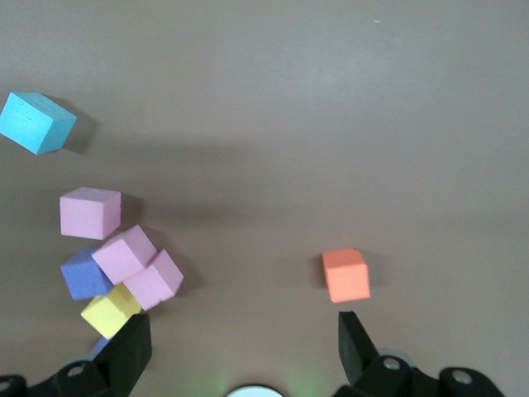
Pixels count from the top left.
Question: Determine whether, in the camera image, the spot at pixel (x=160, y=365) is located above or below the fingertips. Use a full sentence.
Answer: In the camera image, the spot at pixel (x=160, y=365) is below the fingertips.

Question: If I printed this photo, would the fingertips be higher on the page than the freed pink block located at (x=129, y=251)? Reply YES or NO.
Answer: NO.

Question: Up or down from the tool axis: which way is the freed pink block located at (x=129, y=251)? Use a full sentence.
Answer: To aim directly at the freed pink block located at (x=129, y=251), the end effector must shift, in its own frame, down.

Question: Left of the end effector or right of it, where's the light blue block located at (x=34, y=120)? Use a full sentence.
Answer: To bring the tool in line with the light blue block located at (x=34, y=120), nudge it left.

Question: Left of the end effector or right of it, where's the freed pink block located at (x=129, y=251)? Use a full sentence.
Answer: To bring the tool in line with the freed pink block located at (x=129, y=251), nudge it left.

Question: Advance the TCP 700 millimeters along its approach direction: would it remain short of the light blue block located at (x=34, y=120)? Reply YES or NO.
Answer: NO

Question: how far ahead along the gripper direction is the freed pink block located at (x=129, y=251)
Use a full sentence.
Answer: Moving straight along its axis, the tool tip reaches the level of the freed pink block located at (x=129, y=251) after 0.321 meters.

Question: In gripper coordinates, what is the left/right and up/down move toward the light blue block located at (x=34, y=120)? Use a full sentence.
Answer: The alignment correction needed for the light blue block located at (x=34, y=120) in the gripper frame is 0.302 meters left and 0.136 meters up.

